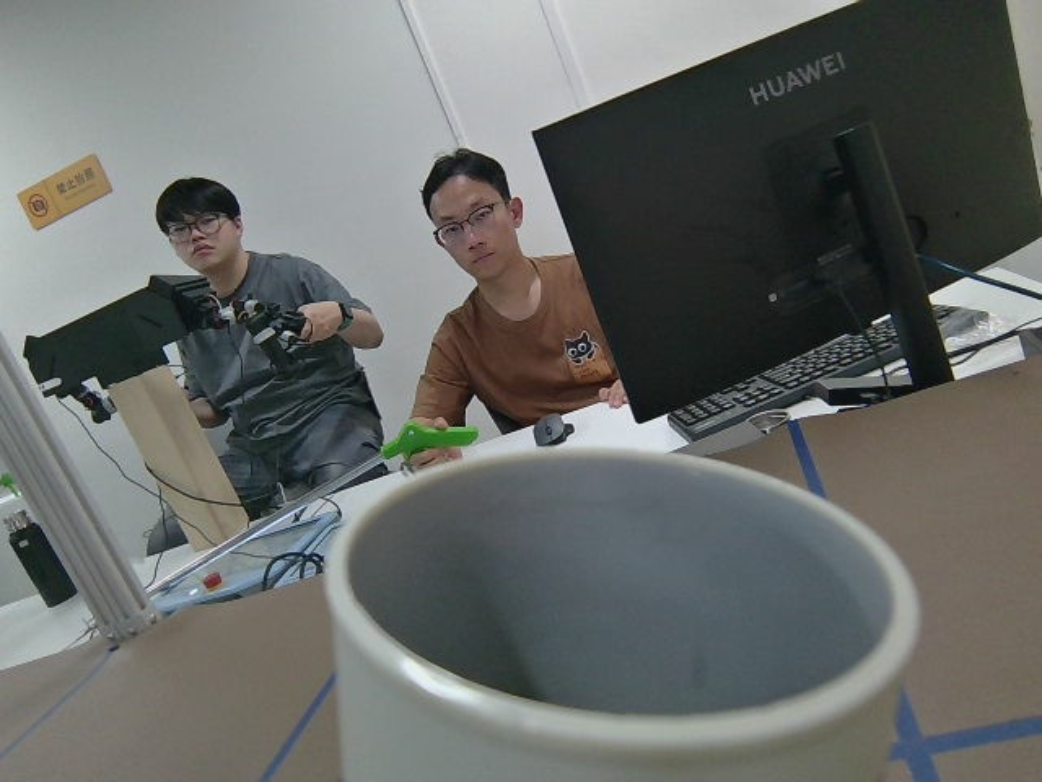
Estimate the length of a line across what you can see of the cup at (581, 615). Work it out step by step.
True size ≈ 7.9 cm
Edge pixels: (331, 615), (919, 615)
Size in the image = 919 - 331 = 588 px
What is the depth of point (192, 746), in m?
0.597
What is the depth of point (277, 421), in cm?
194.0
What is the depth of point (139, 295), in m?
1.492
